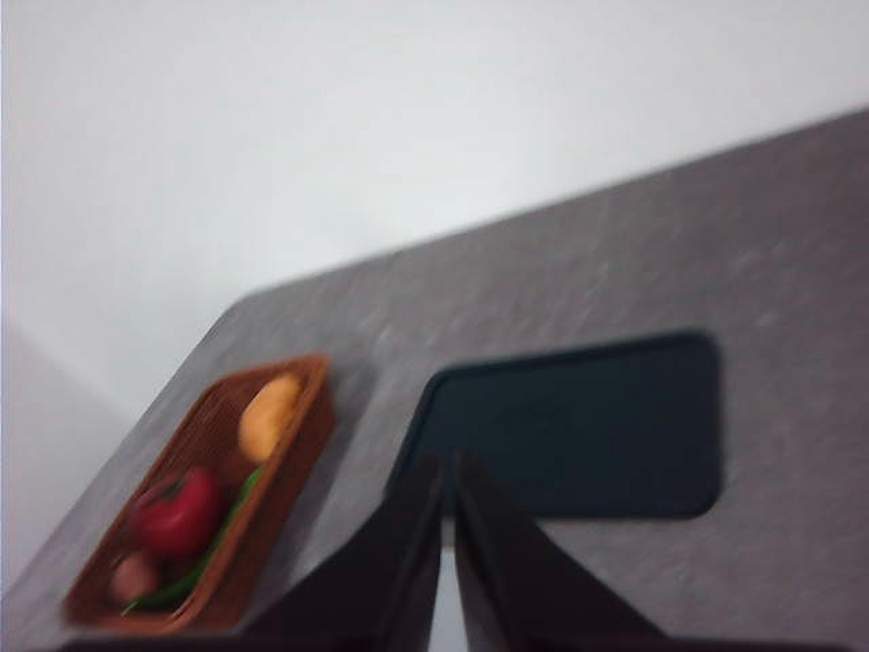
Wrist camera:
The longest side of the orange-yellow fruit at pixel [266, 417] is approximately 0.089 m.
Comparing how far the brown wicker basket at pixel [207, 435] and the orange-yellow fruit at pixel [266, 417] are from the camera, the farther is the brown wicker basket.
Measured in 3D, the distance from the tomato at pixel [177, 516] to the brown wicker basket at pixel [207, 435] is 0.147 m.
